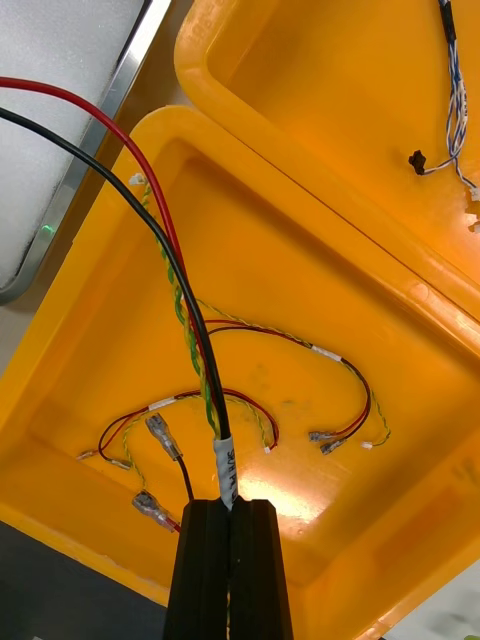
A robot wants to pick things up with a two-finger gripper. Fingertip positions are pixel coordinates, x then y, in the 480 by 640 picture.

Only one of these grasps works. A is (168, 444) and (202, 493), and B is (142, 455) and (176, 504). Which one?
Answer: A

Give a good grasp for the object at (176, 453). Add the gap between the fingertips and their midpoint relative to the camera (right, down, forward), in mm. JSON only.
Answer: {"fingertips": [[158, 464], [219, 461]], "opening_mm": 51, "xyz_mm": [-35, 119, 326]}

